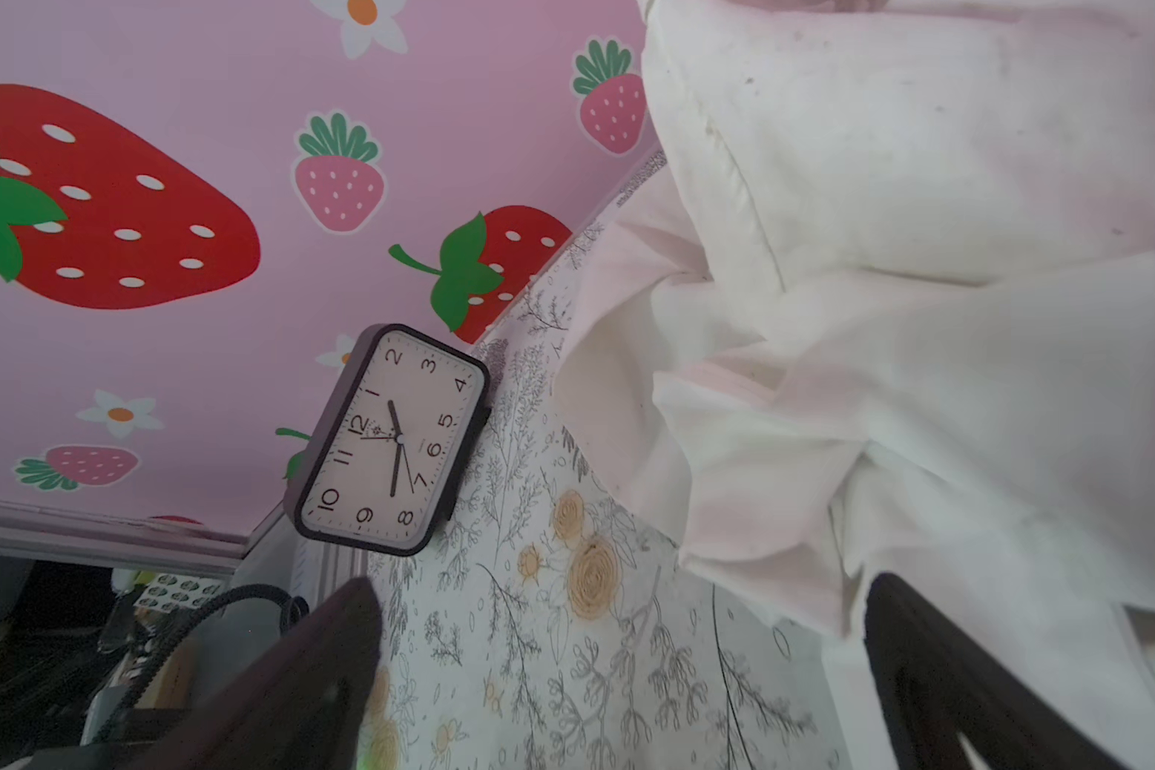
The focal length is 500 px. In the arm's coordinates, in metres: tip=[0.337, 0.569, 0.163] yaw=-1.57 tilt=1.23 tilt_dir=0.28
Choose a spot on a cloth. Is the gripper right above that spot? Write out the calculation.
Cloth: pixel (1044, 122)
Going straight down, the gripper lands at: (842, 665)
Gap right in the picture ~ 0.105 m
Gap up in the picture ~ 0.088 m
Picture right, in the arm's axes = (cos(yaw), sin(yaw)) = (cos(-1.57), sin(-1.57)) = (0.001, -1.000)
Picture up, in the arm's axes = (-sin(yaw), cos(yaw)) = (1.000, 0.001)
Move = gap right * picture right + gap up * picture up = 0.105 * (0.001, -1.000) + 0.088 * (1.000, 0.001) = (0.088, -0.105) m
Target = tip + move = (0.337, 0.569) + (0.088, -0.105) = (0.425, 0.464) m
Length of the move = sqrt(0.088**2 + (-0.105)**2) = 0.137 m
Lined up (within 0.02 m)? 0.137 >= 0.02, so no
